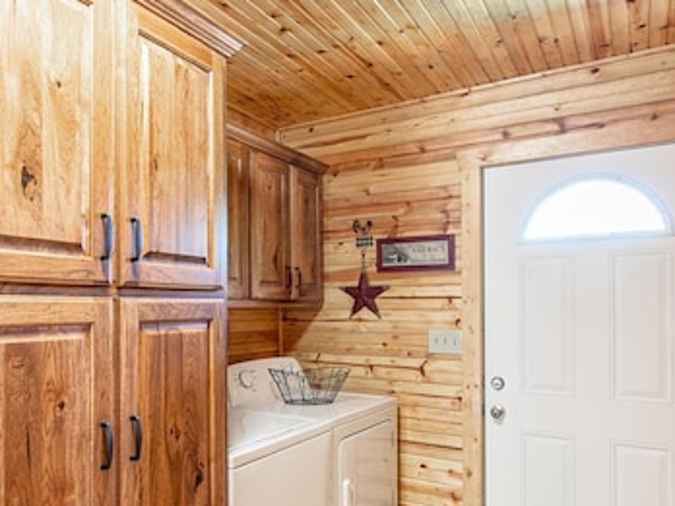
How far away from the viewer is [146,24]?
147 centimetres

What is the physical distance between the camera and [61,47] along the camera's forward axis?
4.01 ft

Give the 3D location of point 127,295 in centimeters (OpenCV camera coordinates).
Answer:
(-51, 10, 135)

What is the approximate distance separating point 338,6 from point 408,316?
1566mm

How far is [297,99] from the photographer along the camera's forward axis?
3098 millimetres

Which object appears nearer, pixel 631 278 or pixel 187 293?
pixel 187 293

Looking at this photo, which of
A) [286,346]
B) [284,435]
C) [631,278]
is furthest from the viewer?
[286,346]

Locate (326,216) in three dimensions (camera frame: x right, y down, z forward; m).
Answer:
(-0.08, -0.20, 3.35)

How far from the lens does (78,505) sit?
3.90 feet

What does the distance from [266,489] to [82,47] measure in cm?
145

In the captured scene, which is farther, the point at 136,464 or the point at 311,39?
the point at 311,39

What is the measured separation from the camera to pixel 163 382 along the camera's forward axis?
145 centimetres

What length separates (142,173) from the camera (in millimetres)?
1421

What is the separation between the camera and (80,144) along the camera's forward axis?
1248mm

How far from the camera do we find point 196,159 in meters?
1.63

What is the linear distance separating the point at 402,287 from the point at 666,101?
1381 mm

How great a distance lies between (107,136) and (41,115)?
171 mm

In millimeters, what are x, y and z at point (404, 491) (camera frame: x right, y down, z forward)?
(338, 1248, 3017)

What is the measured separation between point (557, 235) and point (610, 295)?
1.14 ft

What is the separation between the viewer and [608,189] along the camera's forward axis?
9.12ft

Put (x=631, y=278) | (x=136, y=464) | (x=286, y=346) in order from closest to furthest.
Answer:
(x=136, y=464) < (x=631, y=278) < (x=286, y=346)

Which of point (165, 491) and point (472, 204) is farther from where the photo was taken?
point (472, 204)

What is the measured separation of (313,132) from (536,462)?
210cm
